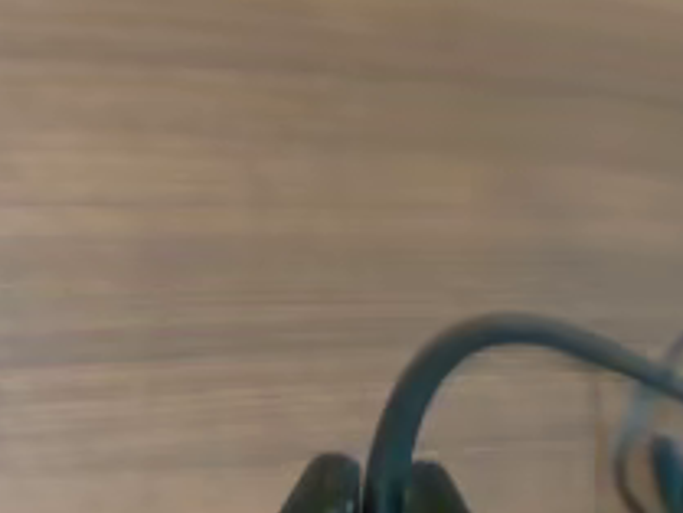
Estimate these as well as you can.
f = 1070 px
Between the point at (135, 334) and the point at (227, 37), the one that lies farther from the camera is the point at (227, 37).
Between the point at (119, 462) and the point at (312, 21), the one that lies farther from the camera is the point at (312, 21).
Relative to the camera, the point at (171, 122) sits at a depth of 46.9 cm.
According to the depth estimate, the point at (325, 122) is 49.2 cm from the camera.
